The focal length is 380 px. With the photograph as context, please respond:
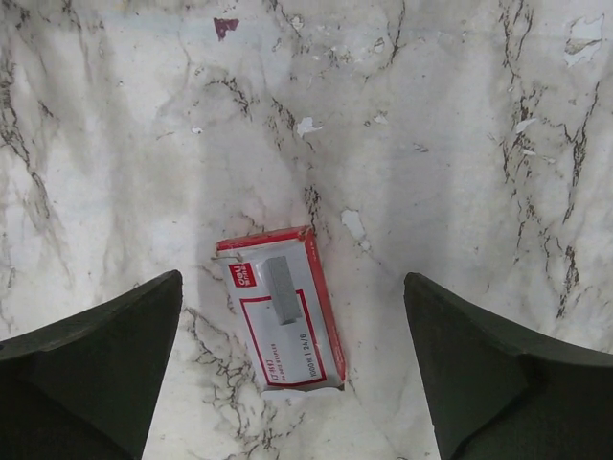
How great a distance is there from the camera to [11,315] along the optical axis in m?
0.195

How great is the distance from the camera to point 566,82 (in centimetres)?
12.4

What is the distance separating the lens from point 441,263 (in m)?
0.151

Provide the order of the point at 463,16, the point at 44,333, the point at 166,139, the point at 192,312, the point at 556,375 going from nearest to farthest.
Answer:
the point at 556,375 → the point at 44,333 → the point at 463,16 → the point at 166,139 → the point at 192,312

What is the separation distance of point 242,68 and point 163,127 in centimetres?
4.1

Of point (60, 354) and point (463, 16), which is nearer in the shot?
point (60, 354)

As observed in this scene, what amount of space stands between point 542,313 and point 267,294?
111 millimetres

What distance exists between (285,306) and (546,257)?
102 millimetres

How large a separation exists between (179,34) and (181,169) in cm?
5.0

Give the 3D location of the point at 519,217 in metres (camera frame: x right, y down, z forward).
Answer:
(0.079, -0.007, 0.140)

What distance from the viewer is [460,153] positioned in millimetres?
137

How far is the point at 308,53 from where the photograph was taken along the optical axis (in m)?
0.134

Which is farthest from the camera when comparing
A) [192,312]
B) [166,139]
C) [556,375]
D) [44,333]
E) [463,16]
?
[192,312]

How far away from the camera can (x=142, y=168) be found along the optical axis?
0.158 metres

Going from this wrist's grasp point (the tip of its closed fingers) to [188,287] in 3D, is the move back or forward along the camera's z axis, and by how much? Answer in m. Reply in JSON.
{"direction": "forward", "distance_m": 0.024}

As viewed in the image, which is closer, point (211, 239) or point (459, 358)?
point (459, 358)

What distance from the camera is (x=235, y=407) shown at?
0.627 ft

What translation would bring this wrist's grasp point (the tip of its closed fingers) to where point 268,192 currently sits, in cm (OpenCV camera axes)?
(-1.0, -3.6, 0.3)

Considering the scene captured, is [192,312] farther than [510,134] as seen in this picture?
Yes

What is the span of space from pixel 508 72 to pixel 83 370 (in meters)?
0.153

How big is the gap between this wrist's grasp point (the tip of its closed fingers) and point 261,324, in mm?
22

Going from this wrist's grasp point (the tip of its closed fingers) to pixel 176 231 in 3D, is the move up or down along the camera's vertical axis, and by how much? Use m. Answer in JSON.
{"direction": "up", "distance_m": 0.020}

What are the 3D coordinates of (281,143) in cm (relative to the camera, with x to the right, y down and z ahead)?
(-1.1, -3.5, 14.5)

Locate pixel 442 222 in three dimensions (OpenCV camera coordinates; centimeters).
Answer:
(5.1, -0.5, 14.5)

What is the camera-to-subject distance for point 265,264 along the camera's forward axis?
5.60 inches

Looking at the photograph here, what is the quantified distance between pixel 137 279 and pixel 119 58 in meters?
0.095

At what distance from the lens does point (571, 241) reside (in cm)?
14.0
